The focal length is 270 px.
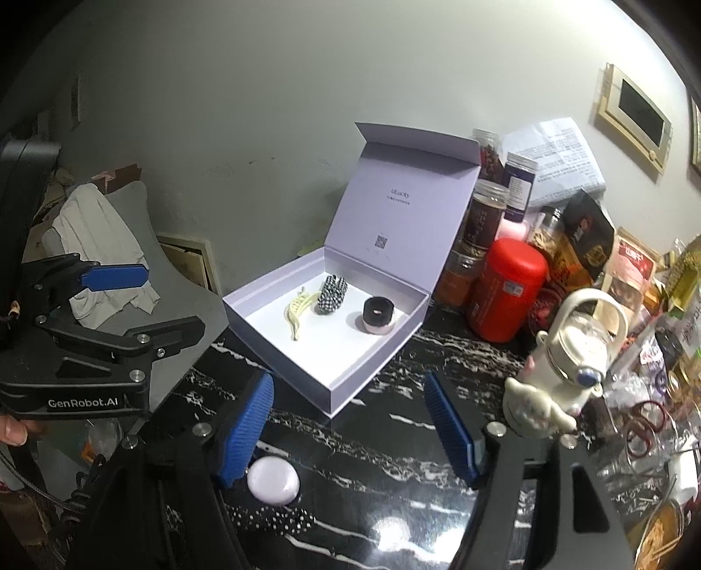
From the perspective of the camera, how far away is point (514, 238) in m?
0.381

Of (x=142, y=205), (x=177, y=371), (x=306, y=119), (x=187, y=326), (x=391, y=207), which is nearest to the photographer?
(x=187, y=326)

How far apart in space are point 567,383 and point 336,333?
0.319m

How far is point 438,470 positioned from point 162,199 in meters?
1.165

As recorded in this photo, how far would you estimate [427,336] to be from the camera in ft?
1.344

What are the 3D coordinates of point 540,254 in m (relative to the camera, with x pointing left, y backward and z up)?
(-0.300, -0.337, 0.076)

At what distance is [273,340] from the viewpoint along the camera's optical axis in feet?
1.269

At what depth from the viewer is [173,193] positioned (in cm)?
77.5

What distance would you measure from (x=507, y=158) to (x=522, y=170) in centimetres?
3.6

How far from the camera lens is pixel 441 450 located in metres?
0.265

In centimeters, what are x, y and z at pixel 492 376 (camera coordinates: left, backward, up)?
(-21.5, -34.9, -10.8)

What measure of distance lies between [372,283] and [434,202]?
0.566ft

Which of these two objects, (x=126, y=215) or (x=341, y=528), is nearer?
(x=341, y=528)

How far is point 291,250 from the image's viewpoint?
0.738 meters

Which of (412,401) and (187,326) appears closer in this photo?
(187,326)

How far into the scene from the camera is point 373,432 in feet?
0.935

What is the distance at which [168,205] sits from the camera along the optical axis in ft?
2.694

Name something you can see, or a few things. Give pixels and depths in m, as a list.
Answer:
- black marble counter (394, 421): 0.297 m
